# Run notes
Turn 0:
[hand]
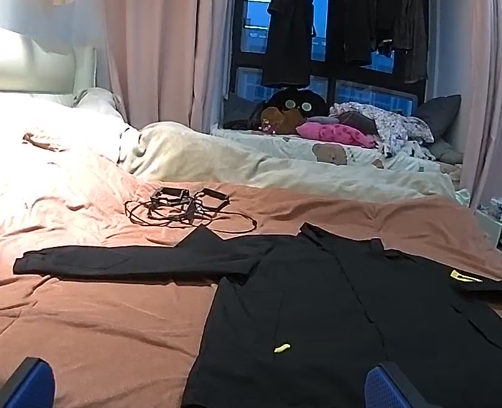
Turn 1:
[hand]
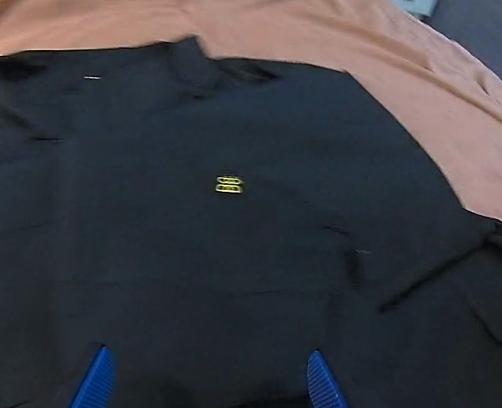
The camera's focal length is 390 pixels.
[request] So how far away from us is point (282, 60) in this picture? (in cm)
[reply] 43
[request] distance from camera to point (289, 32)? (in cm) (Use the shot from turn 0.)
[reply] 221
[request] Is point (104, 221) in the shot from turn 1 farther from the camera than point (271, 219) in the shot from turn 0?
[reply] No.
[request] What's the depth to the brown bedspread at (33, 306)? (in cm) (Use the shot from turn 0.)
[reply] 54
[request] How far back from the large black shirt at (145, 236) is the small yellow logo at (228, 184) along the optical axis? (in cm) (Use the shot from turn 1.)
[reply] 4
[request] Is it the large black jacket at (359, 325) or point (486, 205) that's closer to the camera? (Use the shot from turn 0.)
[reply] large black jacket at (359, 325)
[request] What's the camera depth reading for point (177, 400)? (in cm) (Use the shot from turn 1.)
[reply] 17
